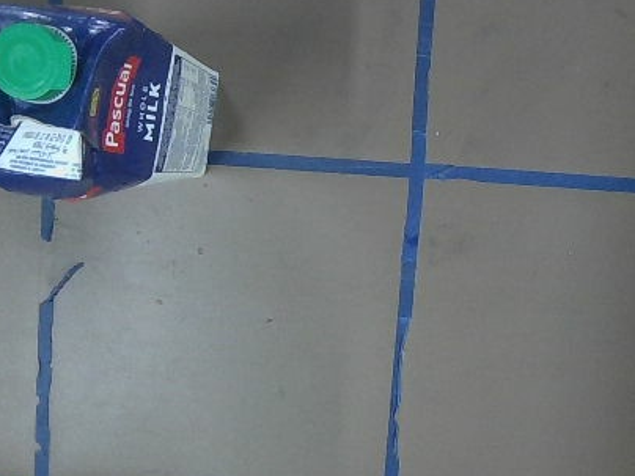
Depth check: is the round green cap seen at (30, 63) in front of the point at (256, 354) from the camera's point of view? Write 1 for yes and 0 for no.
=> 1
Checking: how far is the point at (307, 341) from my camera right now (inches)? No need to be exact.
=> 20 inches.
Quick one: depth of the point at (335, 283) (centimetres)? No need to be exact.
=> 51 centimetres.
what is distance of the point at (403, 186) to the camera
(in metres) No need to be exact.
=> 0.50 metres.
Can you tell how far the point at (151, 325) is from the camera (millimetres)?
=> 521 millimetres.
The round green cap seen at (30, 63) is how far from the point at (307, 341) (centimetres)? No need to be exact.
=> 28 centimetres.
